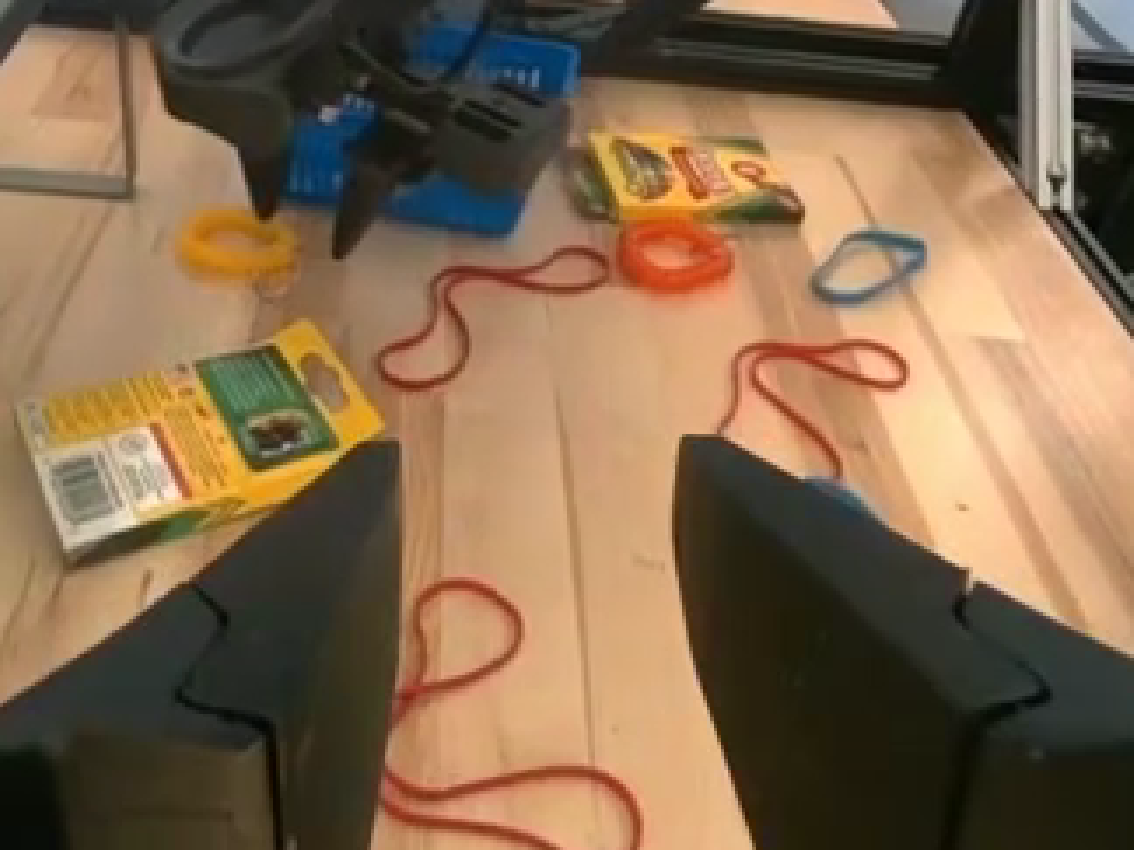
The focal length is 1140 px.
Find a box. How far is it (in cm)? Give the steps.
Position in the image: (180, 449)
Edge pixels: (40, 487), (363, 394)
Span in pixels = sqrt((363 - 40)**2 + (487 - 394)**2) = 336 px
True span ~ 11.5 cm
Depth = focal length * true span / span in pixels = 1140 * 11.5 / 336 = 39.0 cm
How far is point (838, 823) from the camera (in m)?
0.074
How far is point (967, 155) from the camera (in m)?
0.655
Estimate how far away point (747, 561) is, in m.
0.087
